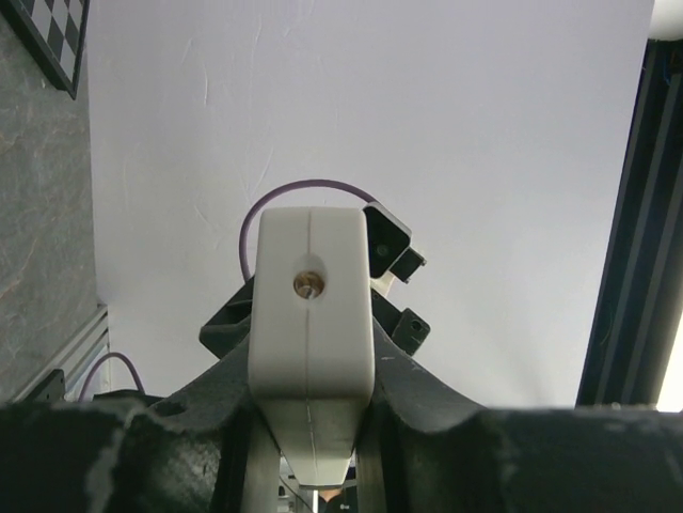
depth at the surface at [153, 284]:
77.3 centimetres
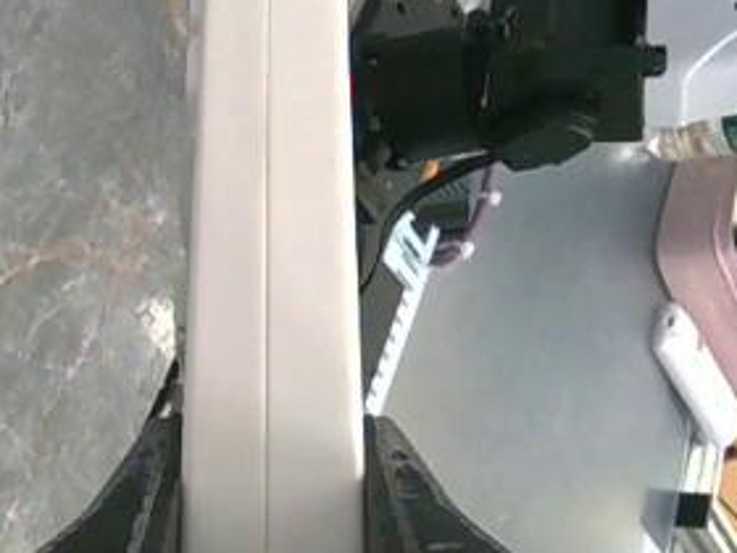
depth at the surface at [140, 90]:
44.8 centimetres
